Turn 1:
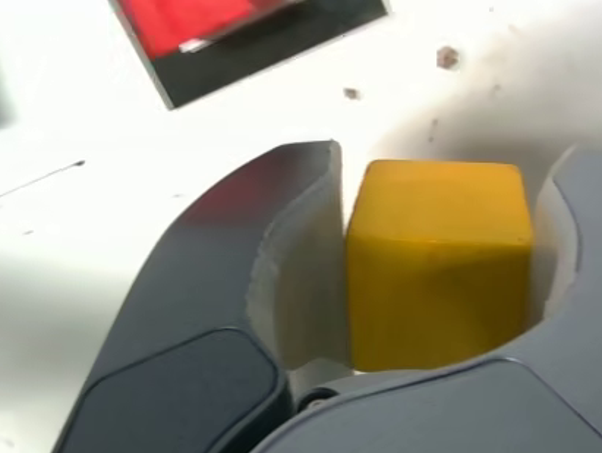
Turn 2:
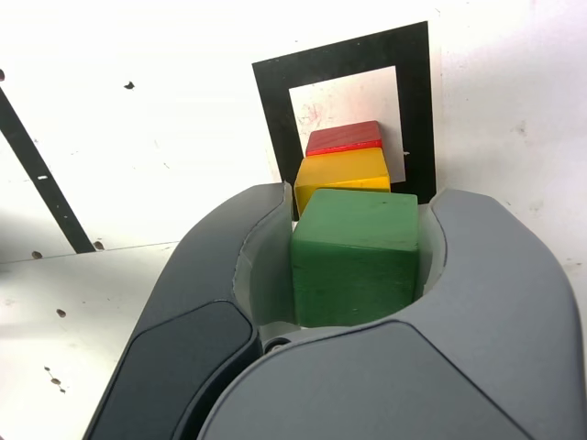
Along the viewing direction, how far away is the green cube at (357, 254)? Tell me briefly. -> 11.0 centimetres.
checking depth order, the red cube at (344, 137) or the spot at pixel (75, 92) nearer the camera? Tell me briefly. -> the red cube at (344, 137)
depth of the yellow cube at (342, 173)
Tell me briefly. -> Roughly 16.0 centimetres.
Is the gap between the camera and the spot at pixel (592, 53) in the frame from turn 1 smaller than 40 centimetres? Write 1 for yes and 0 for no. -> 1
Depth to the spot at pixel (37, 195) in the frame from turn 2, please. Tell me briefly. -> About 27.6 centimetres from the camera.
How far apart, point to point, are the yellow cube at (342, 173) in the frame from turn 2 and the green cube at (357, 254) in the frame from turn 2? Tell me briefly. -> Just about 5.9 centimetres.
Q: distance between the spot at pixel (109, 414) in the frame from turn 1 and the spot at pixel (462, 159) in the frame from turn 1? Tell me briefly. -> Best guess: 18.1 centimetres.
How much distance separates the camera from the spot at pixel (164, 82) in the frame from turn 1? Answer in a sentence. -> It's 23.4 centimetres away.
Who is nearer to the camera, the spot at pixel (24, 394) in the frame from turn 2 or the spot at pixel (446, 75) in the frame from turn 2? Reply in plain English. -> Closer: the spot at pixel (446, 75) in the frame from turn 2
